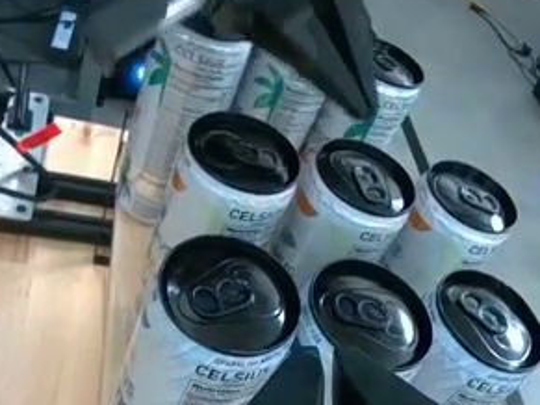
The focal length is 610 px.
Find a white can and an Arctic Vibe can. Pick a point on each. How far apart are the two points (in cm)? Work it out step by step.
White can: pixel (277, 99), depth ≈ 37.4 cm
Arctic Vibe can: pixel (236, 169), depth ≈ 26.9 cm
Gap in the image plane ≈ 6.4 cm
Depth gap = 37.4 − 26.9 = 10.5 cm
Straight-line distance = √(gap in the image plane² + depth gap²) = √(6.4² + 10.5²) = 12.3 cm
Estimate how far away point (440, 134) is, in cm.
280.4
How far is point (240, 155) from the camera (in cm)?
27.5
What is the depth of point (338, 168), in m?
0.299
